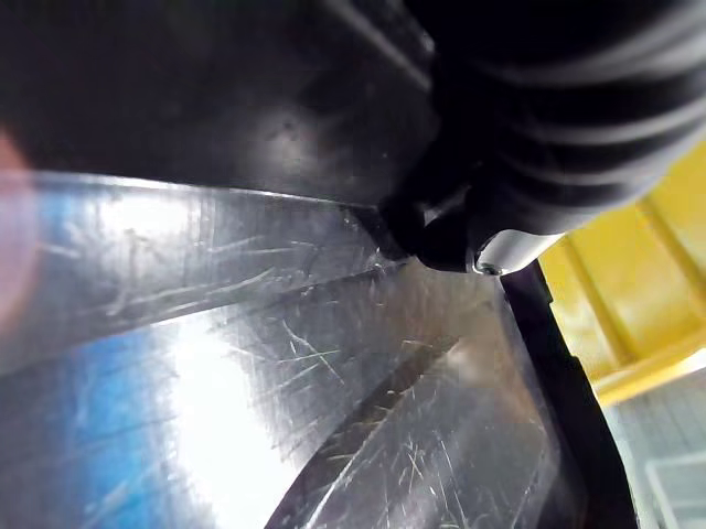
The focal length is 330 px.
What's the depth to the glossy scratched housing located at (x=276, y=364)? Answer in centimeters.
Roughly 7.6 centimeters
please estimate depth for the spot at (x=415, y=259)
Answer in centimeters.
Roughly 11.8 centimeters
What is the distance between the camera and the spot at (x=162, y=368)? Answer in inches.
Roughly 2.4 inches
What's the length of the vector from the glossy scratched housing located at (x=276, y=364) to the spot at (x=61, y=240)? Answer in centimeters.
Roughly 4.5 centimeters
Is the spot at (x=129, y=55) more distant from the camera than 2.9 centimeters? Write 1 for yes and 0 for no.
1
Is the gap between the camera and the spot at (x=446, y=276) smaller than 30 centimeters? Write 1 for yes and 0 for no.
1
